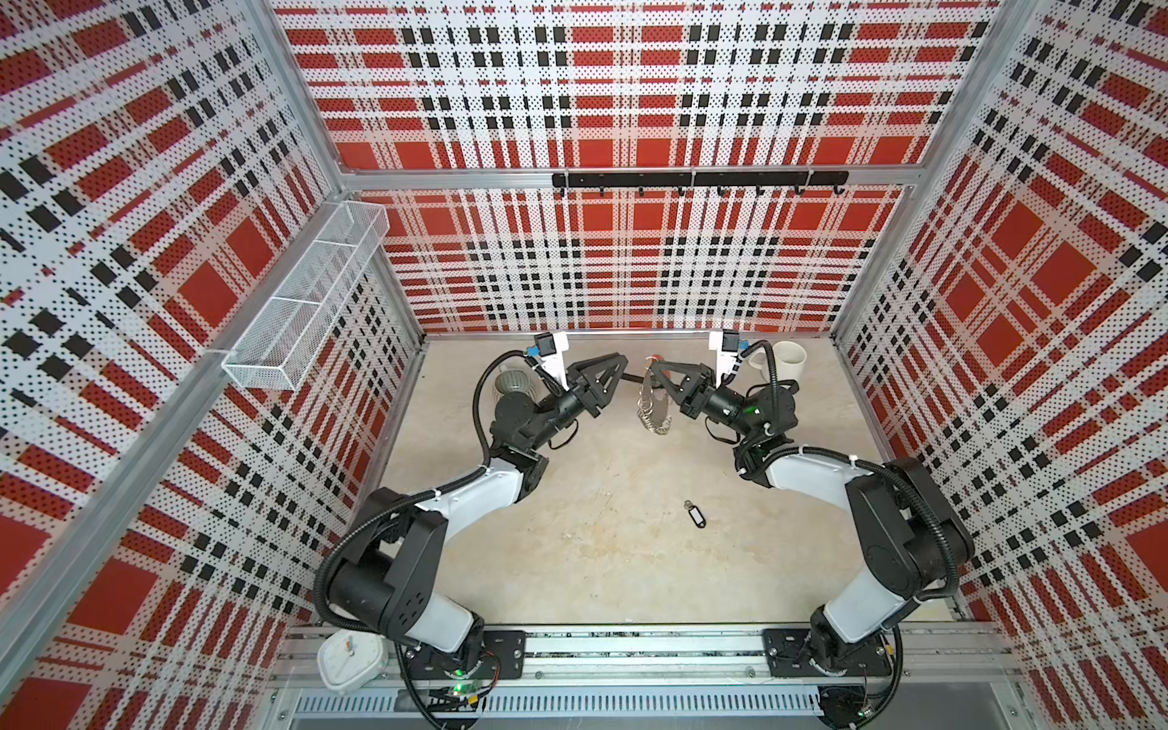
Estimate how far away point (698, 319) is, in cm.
128.7
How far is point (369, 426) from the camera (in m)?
1.055
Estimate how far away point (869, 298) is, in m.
1.140
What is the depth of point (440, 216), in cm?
101.1
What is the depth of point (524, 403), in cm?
62.6
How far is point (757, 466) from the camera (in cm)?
69.6
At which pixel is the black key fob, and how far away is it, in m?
(693, 511), 0.908 m
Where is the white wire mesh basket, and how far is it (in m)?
(316, 286), 0.803 m
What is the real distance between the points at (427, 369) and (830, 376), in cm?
106.1
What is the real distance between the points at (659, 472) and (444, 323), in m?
0.740
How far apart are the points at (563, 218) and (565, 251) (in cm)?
9.1
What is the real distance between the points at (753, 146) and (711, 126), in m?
0.099
